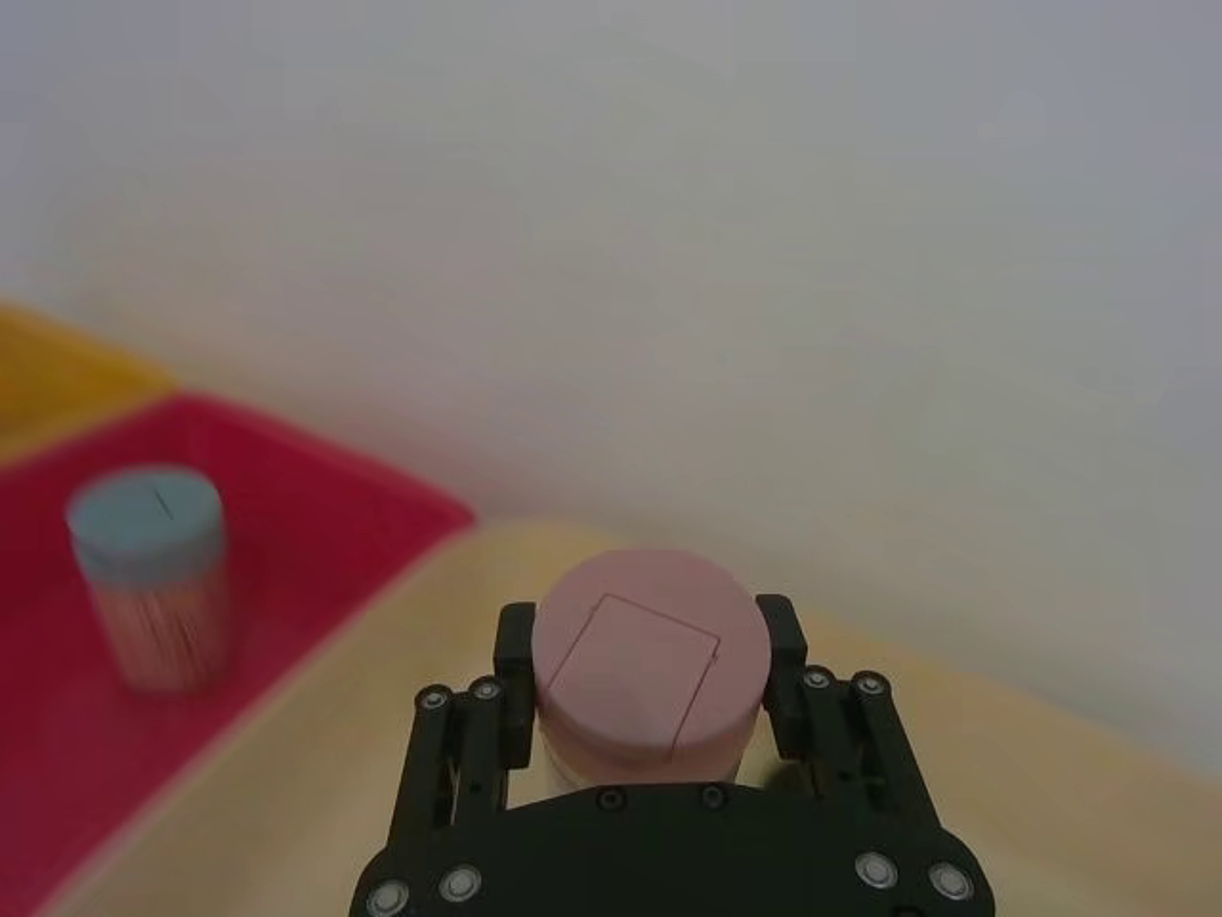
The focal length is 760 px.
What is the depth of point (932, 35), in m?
0.250
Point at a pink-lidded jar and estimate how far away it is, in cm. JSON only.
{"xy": [640, 660], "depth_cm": 14.8}
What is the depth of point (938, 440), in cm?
30.6
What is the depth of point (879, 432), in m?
0.314
